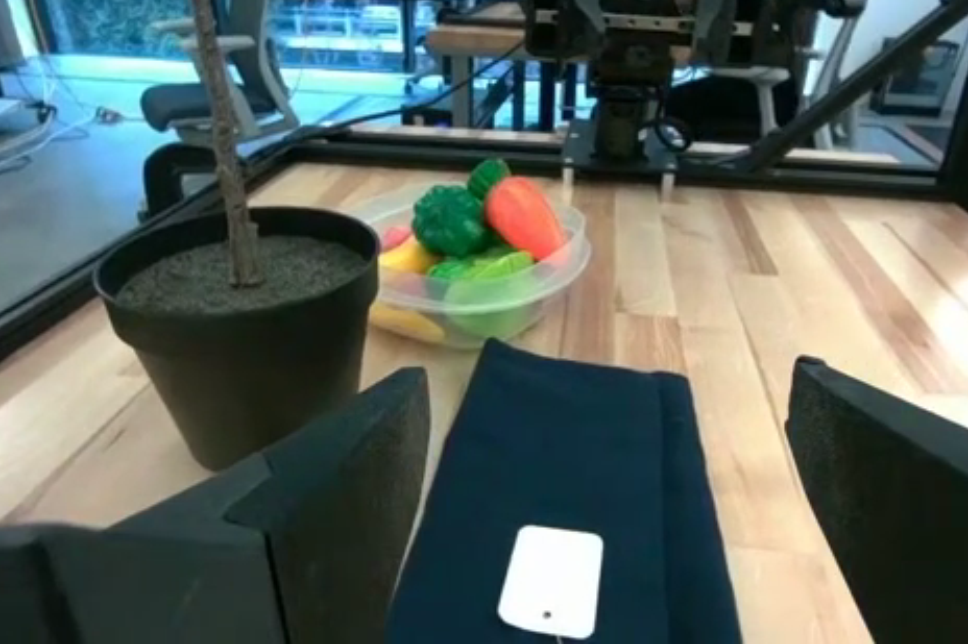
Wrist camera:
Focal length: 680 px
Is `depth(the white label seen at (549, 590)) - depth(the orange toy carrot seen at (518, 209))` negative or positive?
Negative
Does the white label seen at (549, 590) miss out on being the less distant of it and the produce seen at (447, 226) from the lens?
No
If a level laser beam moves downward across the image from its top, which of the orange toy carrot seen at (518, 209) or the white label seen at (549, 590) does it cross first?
The orange toy carrot
